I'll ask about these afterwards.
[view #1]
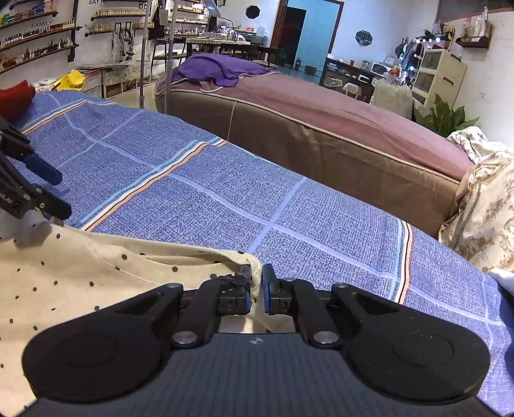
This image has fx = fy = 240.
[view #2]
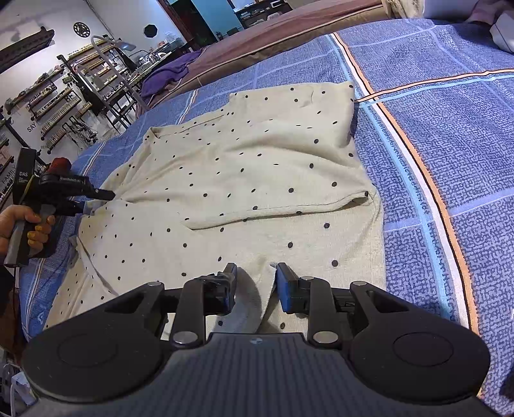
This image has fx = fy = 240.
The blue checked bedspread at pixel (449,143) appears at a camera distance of 14.7 centimeters.
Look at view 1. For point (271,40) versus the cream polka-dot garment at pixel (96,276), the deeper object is point (271,40).
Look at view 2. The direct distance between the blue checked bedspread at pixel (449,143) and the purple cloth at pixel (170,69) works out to 104.0 centimeters.
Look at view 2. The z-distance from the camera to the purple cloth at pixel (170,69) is 85.3 centimeters.
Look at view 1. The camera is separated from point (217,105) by 68.6 centimeters.
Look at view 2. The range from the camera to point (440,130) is 16.0 centimeters.
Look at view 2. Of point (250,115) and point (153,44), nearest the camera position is point (250,115).
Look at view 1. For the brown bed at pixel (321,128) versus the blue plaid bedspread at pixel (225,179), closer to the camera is the blue plaid bedspread.
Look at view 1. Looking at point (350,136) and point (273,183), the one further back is point (350,136).
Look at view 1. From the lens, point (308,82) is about 105.8 centimeters away.
